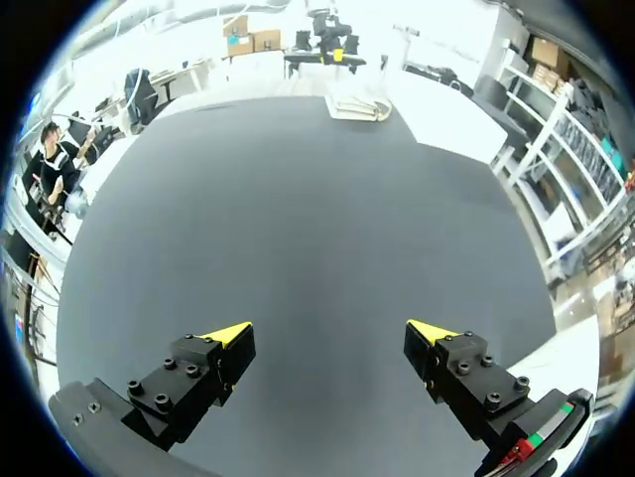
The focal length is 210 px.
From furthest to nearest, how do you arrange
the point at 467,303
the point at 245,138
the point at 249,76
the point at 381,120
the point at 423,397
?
the point at 249,76 → the point at 381,120 → the point at 245,138 → the point at 467,303 → the point at 423,397

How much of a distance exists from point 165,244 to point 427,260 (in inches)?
17.30

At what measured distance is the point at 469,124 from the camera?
0.427 m

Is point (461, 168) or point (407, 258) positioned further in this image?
point (461, 168)

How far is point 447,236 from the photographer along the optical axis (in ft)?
1.143

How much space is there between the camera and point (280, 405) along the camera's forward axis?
0.638ft

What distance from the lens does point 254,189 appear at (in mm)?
352

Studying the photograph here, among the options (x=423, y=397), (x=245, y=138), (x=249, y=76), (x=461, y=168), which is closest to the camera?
(x=423, y=397)

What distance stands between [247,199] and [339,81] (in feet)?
2.623

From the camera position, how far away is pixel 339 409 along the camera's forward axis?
0.199 m

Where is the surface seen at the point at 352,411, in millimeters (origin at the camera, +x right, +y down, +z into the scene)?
(30, 202, 199)

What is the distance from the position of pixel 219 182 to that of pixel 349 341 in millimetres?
357

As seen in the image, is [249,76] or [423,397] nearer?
[423,397]

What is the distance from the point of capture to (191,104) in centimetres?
57.3

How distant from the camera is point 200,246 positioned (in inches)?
11.23

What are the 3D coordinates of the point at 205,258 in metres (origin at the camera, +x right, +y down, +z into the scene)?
(-0.183, 0.018, 0.276)

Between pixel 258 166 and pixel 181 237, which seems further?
pixel 258 166

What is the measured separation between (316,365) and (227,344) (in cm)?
17.8

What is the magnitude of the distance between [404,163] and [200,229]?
1.454 feet

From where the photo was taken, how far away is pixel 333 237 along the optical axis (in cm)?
31.9

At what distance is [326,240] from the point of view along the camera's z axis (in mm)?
314

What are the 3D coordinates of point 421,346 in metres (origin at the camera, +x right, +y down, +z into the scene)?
(0.045, 0.048, 0.086)

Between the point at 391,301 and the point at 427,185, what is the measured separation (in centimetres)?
28.2
